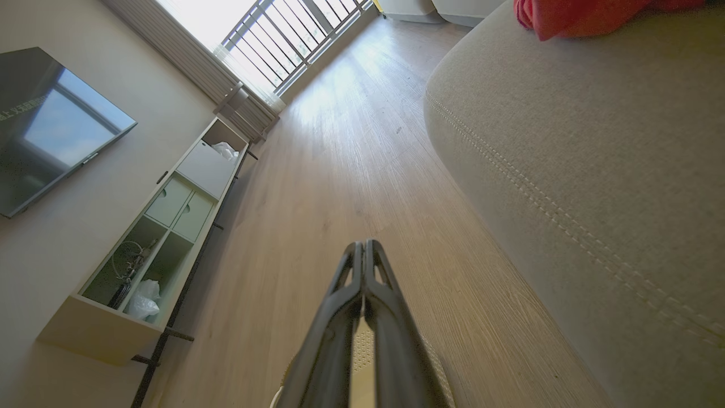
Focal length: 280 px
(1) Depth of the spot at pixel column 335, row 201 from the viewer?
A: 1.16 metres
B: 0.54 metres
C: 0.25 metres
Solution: A
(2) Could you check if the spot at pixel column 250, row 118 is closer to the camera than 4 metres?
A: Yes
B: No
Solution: A
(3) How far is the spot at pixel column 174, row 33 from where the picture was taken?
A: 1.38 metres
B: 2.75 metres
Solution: B
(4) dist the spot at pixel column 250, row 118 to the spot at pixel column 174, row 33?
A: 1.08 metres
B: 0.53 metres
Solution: A
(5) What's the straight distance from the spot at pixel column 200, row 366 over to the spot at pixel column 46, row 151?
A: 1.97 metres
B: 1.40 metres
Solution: B
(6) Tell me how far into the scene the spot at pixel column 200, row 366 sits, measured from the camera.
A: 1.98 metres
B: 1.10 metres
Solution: B
